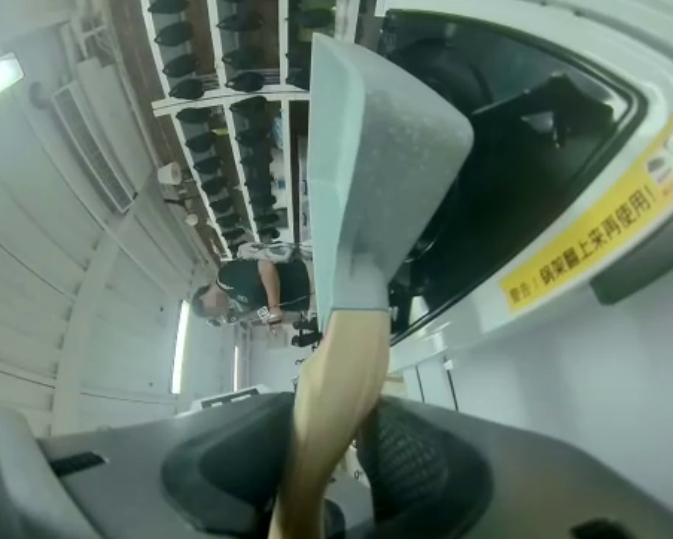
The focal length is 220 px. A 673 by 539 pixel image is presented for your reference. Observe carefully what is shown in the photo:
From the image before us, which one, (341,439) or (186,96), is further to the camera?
(186,96)

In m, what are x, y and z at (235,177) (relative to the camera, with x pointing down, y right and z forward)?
(-0.885, -0.948, 1.958)

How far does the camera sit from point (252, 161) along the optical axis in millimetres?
1736

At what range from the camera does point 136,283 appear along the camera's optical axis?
2.005 meters

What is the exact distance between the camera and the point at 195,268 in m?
3.599

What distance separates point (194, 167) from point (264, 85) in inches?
35.76

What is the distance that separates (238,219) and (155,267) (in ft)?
4.557

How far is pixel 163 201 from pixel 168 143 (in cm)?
97.0

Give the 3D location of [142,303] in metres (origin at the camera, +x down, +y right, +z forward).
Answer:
(0.359, -2.256, 2.078)

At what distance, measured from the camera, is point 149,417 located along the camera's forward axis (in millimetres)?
1795

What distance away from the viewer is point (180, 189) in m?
2.038

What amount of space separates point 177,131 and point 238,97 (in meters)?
0.571

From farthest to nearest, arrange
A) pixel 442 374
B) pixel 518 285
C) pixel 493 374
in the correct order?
pixel 442 374 > pixel 493 374 > pixel 518 285

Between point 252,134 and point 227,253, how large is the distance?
1.646m

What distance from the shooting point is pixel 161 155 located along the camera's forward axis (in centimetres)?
196.0

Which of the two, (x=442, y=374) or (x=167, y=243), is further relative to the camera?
(x=167, y=243)

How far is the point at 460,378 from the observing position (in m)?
0.198

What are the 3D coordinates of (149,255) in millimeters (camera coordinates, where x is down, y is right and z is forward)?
(-214, -2356, 2332)

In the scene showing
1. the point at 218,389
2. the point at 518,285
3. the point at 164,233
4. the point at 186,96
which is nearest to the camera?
the point at 518,285

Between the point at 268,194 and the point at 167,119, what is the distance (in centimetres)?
134.7

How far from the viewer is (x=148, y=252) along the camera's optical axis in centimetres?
230.0

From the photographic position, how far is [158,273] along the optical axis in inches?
98.43

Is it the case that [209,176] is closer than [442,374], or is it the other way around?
[442,374]
